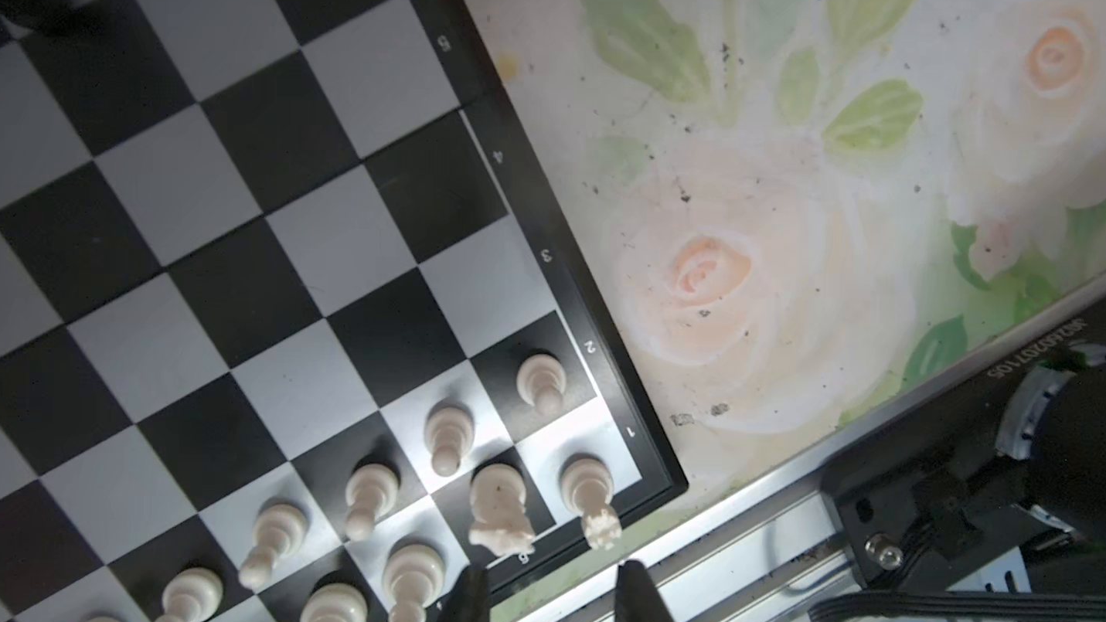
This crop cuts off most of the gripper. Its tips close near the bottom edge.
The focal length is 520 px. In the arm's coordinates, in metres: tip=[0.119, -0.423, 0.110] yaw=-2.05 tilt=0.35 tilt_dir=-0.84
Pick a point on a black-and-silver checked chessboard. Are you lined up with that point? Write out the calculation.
Black-and-silver checked chessboard: at (199, 231)
Where the gripper would land: (518, 429)
Error right in the image ≈ -0.091 m
Error up in the image ≈ 0.061 m
Image right, in the arm's axes = (cos(yaw), sin(yaw)) = (cos(-2.05), sin(-2.05)) = (-0.461, -0.887)
Image up, in the arm's axes = (-sin(yaw), cos(yaw)) = (0.887, -0.461)
Move = error right × image right + error up × image up = -0.091 × (-0.461, -0.887) + 0.061 × (0.887, -0.461) = (0.096, 0.053) m
New position = tip + move = (0.119, -0.423) + (0.096, 0.053) = (0.215, -0.370) m
Distance to move = √(0.096² + 0.053²) = 0.110 m
Lined up (within 0.02 m)? 0.110 ≥ 0.02, so no
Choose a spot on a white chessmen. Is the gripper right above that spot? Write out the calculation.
White chessmen: at (195, 592)
Where the gripper would land: (518, 429)
Error right in the image ≈ -0.100 m
Error up in the image ≈ -0.043 m
Image right, in the arm's axes = (cos(yaw), sin(yaw)) = (cos(-2.05), sin(-2.05)) = (-0.461, -0.887)
Image up, in the arm's axes = (-sin(yaw), cos(yaw)) = (0.887, -0.461)
Move = error right × image right + error up × image up = -0.100 × (-0.461, -0.887) + (-0.043) × (0.887, -0.461) = (0.008, 0.109) m
New position = tip + move = (0.119, -0.423) + (0.008, 0.109) = (0.127, -0.314) m
Distance to move = √(0.008² + 0.109²) = 0.109 m
Lined up (within 0.02 m)? 0.109 ≥ 0.02, so no
